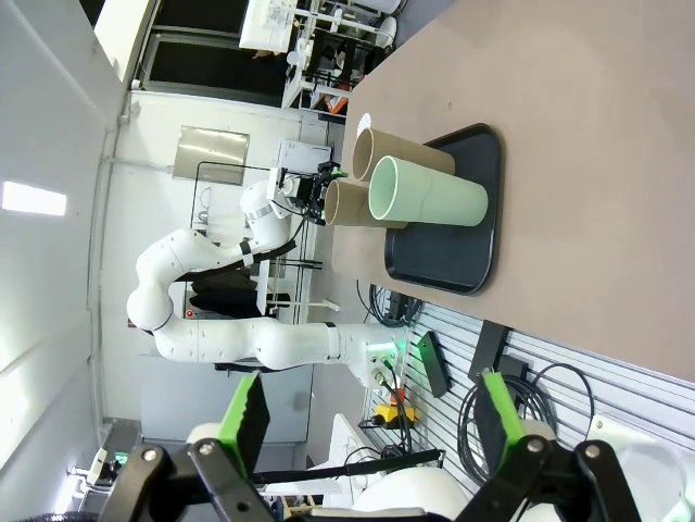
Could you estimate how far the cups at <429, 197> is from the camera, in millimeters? 496 millimeters
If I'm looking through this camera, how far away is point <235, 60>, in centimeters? 423.9 centimeters
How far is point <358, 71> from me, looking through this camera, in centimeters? 307.8 centimeters
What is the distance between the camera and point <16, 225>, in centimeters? 190.0 centimeters
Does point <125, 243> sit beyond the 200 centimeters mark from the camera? yes
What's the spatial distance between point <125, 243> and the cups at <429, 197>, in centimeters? 432.8 centimeters
